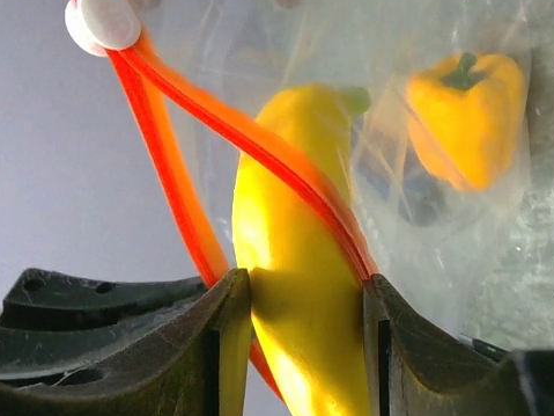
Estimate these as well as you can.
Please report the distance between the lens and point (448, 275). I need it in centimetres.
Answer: 49.1
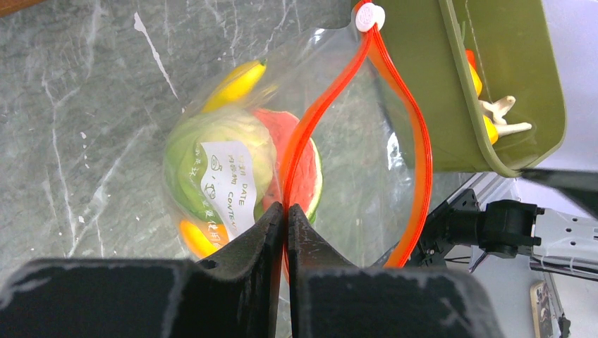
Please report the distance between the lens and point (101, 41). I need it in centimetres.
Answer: 31.2
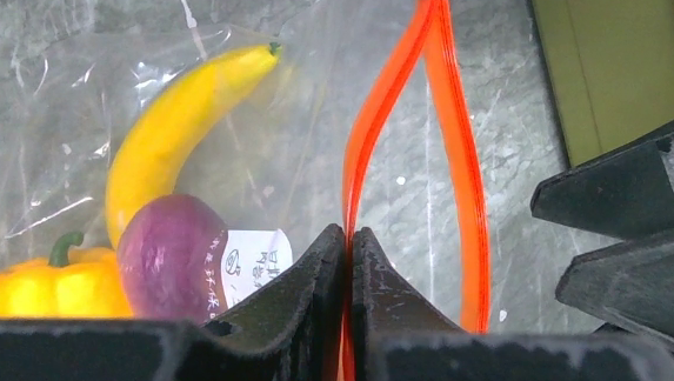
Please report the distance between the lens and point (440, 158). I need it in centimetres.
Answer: 43.3
